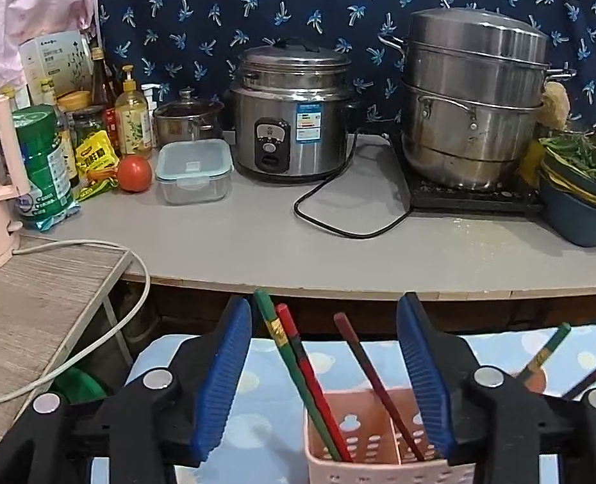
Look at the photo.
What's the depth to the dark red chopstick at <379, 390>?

around 26.1 cm

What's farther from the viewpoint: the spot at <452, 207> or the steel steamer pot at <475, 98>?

the spot at <452, 207>

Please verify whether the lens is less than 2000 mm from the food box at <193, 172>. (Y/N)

Y

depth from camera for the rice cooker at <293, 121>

around 71.2 cm

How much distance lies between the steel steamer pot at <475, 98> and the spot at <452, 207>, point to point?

around 20.4 cm

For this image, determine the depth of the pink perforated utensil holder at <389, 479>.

around 22.9 cm

